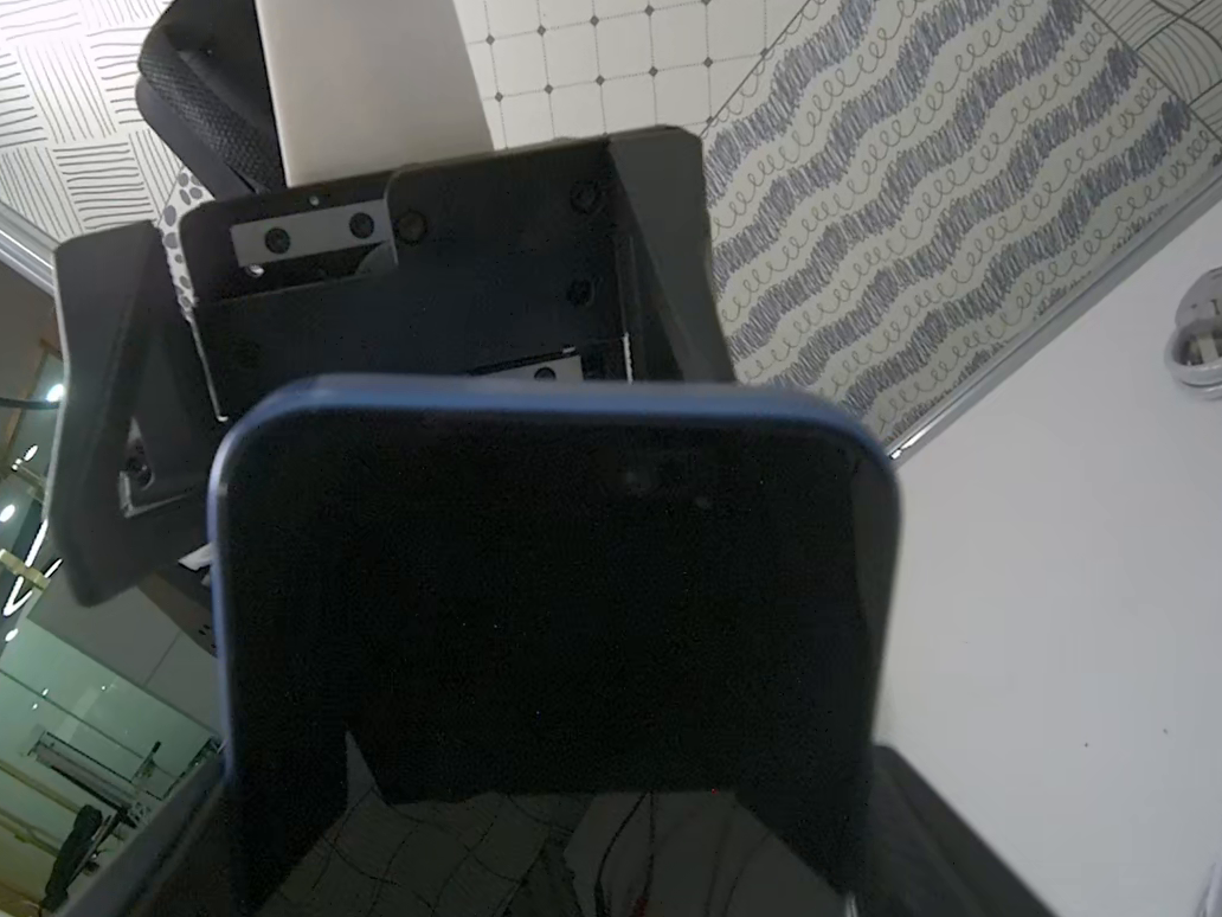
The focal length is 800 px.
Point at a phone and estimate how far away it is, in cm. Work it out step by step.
Pixel: (554, 594)
Edge pixels: (226, 720), (870, 733)
Span in the image = √((870 - 226)² + (733 - 720)²) = 644 px
Physical span ≈ 6.8 cm
Depth = focal length × physical span / span in the image = 800 × 6.8 / 644 = 8.4 cm
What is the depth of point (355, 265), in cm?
19.5
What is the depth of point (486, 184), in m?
0.18
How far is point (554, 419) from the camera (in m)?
0.08
